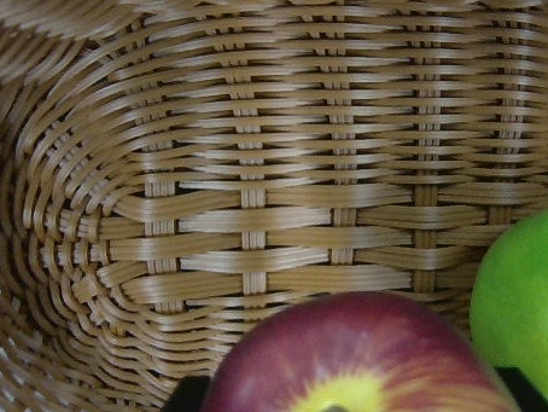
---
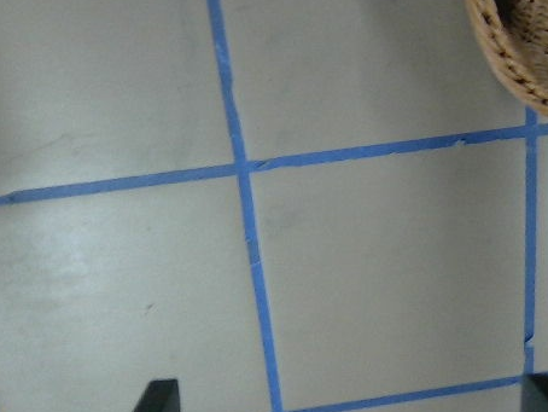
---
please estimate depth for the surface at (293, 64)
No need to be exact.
42 cm
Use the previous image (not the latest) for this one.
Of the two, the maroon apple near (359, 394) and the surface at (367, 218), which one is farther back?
The surface at (367, 218)
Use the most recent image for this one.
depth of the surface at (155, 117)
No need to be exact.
43 cm
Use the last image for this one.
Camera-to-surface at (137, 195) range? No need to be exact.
45 cm
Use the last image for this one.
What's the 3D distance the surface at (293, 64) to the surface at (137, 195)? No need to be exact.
16 cm
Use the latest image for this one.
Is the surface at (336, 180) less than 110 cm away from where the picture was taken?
Yep
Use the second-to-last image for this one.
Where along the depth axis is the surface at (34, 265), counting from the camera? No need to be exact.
21 cm
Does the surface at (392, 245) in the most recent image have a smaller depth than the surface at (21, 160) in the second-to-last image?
Nope
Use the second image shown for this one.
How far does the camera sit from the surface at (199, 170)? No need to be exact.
44 cm
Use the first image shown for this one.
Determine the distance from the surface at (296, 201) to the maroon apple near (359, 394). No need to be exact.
10 cm
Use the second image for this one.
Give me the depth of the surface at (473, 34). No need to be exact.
42 cm
